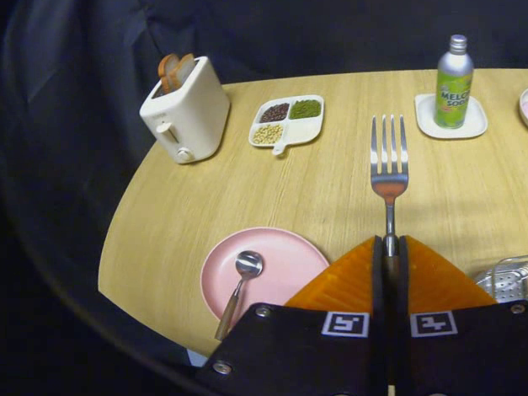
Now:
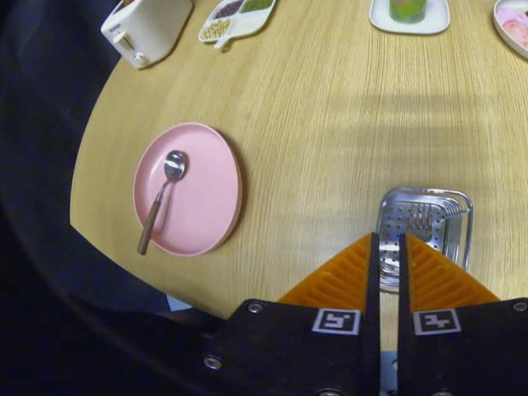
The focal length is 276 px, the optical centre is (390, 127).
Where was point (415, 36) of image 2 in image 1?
[461, 140]
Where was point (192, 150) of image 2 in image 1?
[267, 251]
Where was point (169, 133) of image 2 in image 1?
[238, 235]
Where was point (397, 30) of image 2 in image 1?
[446, 136]
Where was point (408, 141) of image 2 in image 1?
[480, 230]
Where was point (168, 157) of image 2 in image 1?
[241, 256]
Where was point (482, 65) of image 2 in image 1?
[521, 156]
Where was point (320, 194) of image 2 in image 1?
hidden
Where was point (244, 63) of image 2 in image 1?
[306, 171]
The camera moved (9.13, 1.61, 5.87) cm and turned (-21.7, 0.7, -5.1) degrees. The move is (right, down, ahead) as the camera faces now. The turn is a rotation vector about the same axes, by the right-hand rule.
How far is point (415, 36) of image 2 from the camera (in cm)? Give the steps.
In image 1: (461, 140)
Lens distortion: too large to triangulate
Estimated depth ≈ 42.5 cm
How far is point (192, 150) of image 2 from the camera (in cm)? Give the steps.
In image 1: (267, 251)
Lens distortion: too large to triangulate
Estimated depth ≈ 32.3 cm
